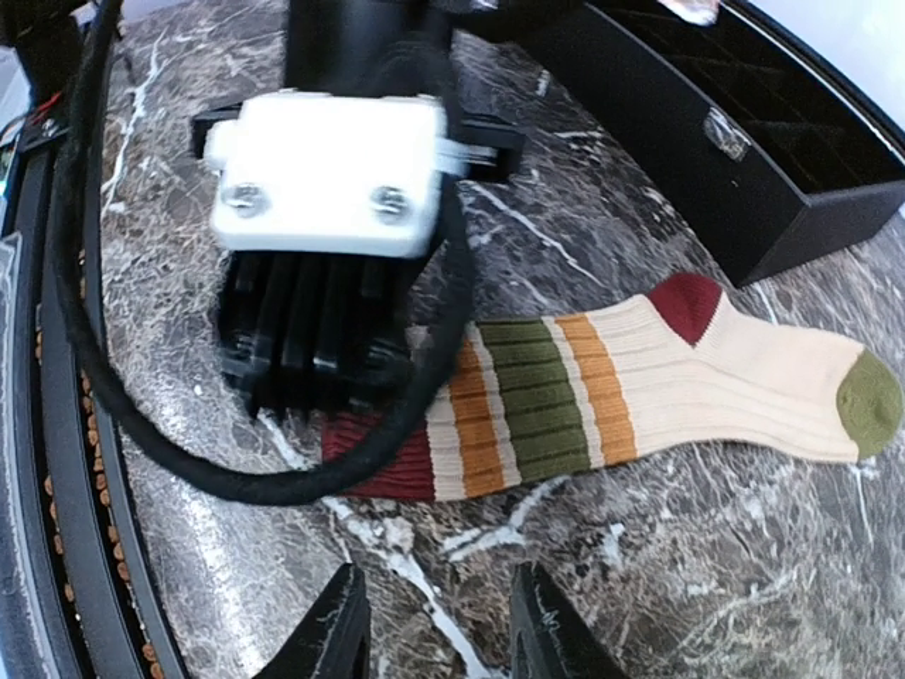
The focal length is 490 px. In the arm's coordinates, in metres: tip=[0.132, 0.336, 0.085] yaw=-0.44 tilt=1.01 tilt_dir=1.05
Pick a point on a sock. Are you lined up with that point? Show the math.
Sock: at (583, 392)
Going straight down, the gripper lands at: (414, 597)
Offset right in the picture ~ 0.072 m
Offset up in the picture ~ 0.082 m
Picture right, in the arm's axes = (cos(yaw), sin(yaw)) = (cos(-0.44), sin(-0.44)) = (0.905, -0.426)
Picture up, in the arm's axes = (-sin(yaw), cos(yaw)) = (0.426, 0.905)
Move = offset right * picture right + offset up * picture up = 0.072 * (0.905, -0.426) + 0.082 * (0.426, 0.905) = (0.100, 0.044) m
Goal = tip + move = (0.132, 0.336) + (0.100, 0.044) = (0.232, 0.380) m
Length of the move = sqrt(0.100**2 + 0.044**2) = 0.109 m
Lined up (within 0.02 m)? 0.109 >= 0.02, so no
